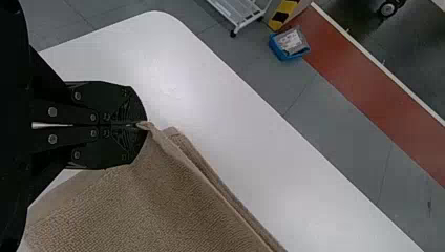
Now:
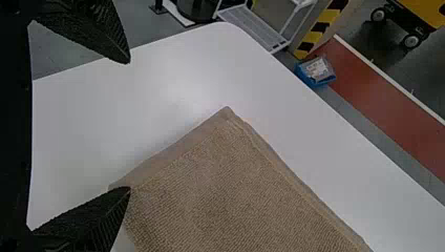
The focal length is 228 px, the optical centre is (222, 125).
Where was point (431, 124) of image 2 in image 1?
[398, 94]
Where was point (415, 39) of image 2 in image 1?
[391, 7]
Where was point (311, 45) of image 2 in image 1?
[285, 16]
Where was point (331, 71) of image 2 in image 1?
[305, 44]
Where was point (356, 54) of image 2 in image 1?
[332, 23]
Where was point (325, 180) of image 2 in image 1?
[251, 186]
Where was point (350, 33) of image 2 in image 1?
[327, 1]
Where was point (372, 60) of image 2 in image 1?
[347, 30]
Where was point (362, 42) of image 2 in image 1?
[339, 11]
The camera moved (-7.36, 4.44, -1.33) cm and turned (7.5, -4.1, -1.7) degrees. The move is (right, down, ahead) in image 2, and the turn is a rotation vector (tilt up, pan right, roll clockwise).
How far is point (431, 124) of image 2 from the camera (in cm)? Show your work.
Match in image 1: (398, 94)
Lens distortion: small
With the camera's turn undone = (398, 94) rotated by (-7.5, 4.1, 1.7) degrees = (424, 129)
Disparity in x = 424 - 431 = -7 px, too small to triangulate
Estimated depth ≈ 212.1 cm
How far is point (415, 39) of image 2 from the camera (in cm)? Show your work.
Match in image 1: (391, 7)
Lens distortion: small
With the camera's turn undone = (391, 7) rotated by (-7.5, 4.1, 1.7) degrees = (410, 42)
Disparity in x = 410 - 415 = -5 px, too small to triangulate
Estimated depth ≈ 293.6 cm
